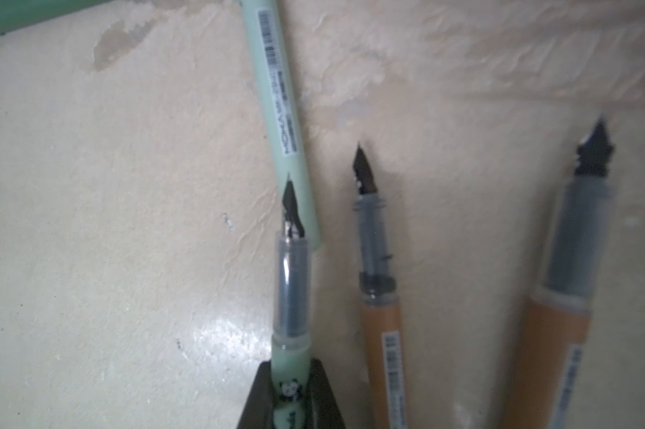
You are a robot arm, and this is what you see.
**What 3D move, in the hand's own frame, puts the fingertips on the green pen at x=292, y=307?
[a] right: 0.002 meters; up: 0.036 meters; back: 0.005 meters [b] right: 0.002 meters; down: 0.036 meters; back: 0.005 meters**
[a]

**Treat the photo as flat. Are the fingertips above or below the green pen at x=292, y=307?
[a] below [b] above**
[a]

